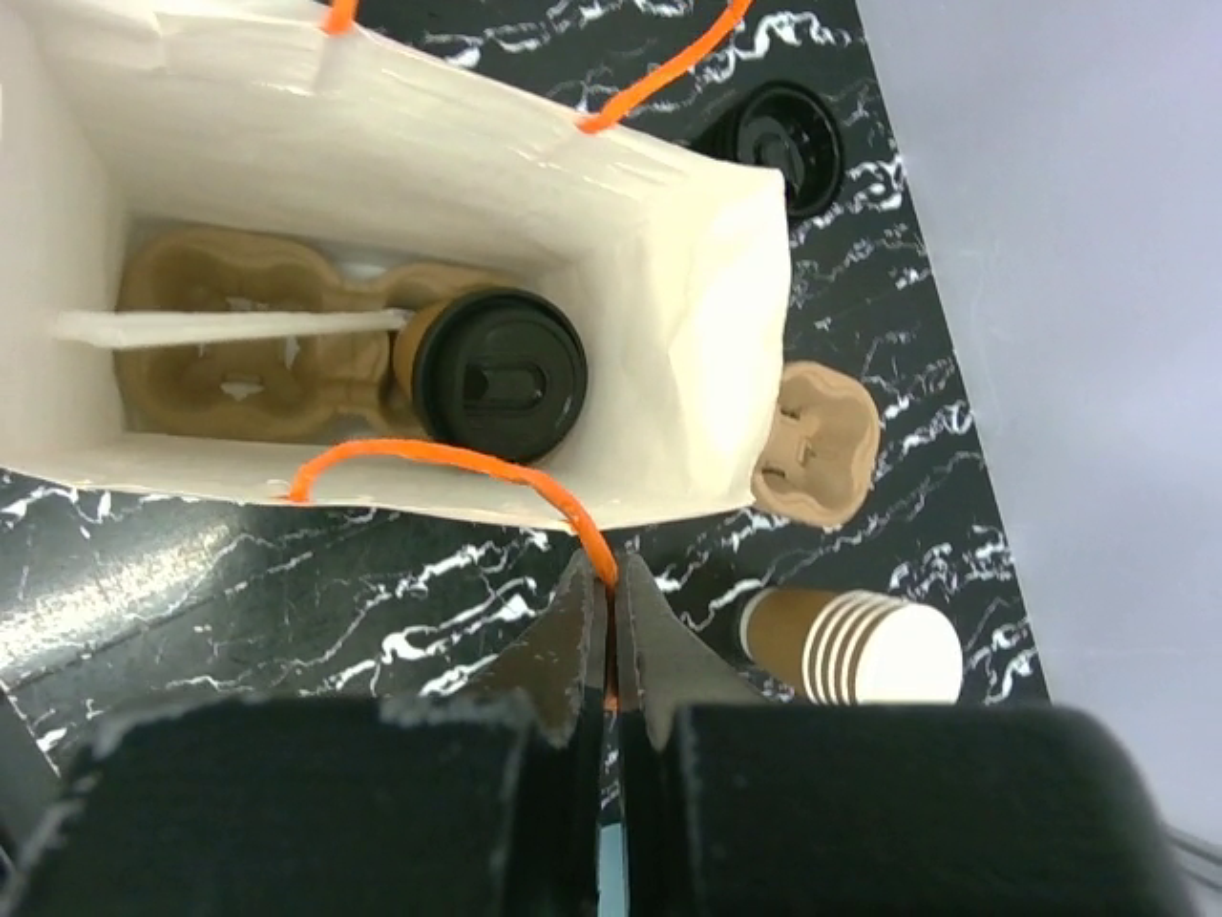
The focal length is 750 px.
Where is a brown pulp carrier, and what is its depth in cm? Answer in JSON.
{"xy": [230, 354], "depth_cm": 37.5}
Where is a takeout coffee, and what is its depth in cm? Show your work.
Location: (501, 373)
Opposite edges: (413, 347), (586, 395)
Span in the image = √((586 - 413)² + (395 - 347)²) = 180 px
Actual span ≈ 8.3 cm
Distance from the camera = focal length × actual span / span in the image = 750 × 8.3 / 180 = 34.6 cm
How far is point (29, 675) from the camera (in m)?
0.382
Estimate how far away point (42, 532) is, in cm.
38.2
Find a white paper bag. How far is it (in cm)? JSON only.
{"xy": [707, 363], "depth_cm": 25.3}
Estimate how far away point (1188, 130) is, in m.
0.447
